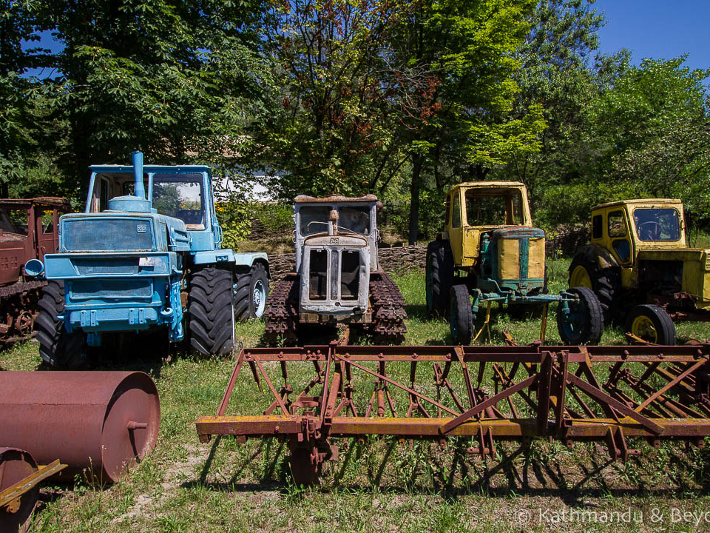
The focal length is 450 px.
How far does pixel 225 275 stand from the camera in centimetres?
574

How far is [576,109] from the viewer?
2053 cm

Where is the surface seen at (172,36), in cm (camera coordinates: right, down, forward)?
(-375, -472, 912)

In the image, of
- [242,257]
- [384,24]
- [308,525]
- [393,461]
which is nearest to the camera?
[308,525]

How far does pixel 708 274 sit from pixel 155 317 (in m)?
6.63

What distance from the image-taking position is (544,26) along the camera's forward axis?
2358 centimetres

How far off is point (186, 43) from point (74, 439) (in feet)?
29.9

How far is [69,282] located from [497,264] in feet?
17.4

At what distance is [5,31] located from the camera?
923cm

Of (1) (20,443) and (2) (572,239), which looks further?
(2) (572,239)

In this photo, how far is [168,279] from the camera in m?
4.74

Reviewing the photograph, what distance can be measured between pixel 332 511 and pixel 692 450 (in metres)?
2.91

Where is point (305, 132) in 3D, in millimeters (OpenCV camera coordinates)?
(-1349, -3615, 11985)

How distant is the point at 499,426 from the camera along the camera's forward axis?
2784mm

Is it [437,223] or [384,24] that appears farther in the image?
[437,223]

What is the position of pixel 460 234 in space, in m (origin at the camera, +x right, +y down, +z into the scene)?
(1.75, -0.53, 7.42)

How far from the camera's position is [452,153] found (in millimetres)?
16404

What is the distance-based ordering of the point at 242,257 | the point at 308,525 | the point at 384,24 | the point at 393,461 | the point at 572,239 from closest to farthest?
the point at 308,525, the point at 393,461, the point at 242,257, the point at 384,24, the point at 572,239

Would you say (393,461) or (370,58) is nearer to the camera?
(393,461)

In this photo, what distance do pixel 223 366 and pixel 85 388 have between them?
236 centimetres

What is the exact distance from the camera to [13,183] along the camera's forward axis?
29.5 feet

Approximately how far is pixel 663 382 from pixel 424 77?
37.8 feet

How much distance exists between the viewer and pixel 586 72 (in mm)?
22218
